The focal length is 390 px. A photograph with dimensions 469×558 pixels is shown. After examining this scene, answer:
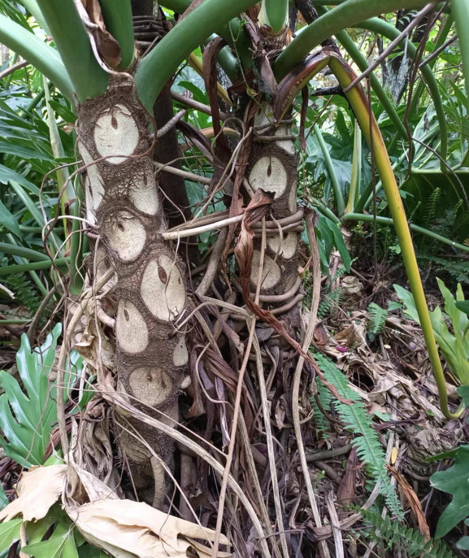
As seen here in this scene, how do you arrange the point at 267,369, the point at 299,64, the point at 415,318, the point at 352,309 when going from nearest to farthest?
the point at 299,64 → the point at 267,369 → the point at 415,318 → the point at 352,309

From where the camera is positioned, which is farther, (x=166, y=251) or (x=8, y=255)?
(x=8, y=255)

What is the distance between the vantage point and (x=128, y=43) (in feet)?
1.36

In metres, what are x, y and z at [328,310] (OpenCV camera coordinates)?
(0.29, 0.10, 1.20)

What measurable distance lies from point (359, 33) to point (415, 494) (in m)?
3.07

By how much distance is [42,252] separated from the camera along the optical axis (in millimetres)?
1291

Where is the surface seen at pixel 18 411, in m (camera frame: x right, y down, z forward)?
(-0.40, 0.25, 0.73)

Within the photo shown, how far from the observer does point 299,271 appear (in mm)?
606

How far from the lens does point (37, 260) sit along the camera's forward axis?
46.0 inches

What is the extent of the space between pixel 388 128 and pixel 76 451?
1.63 m

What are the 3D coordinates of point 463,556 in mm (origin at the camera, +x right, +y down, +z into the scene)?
(386, 468, 654)

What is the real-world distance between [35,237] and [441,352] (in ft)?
4.55

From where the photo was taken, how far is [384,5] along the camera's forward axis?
347mm

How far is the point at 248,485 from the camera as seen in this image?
521 mm

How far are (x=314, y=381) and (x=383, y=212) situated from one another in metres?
1.12

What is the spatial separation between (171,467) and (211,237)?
0.43 meters

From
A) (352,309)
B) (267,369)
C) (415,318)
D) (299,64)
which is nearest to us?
(299,64)

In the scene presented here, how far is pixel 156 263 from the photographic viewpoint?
0.48m

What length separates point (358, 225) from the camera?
1497 mm

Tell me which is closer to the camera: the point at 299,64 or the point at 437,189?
the point at 299,64

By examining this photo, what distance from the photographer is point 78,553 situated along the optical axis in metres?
0.49

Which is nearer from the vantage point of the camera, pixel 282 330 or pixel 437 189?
pixel 282 330

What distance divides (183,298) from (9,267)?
2.38 ft
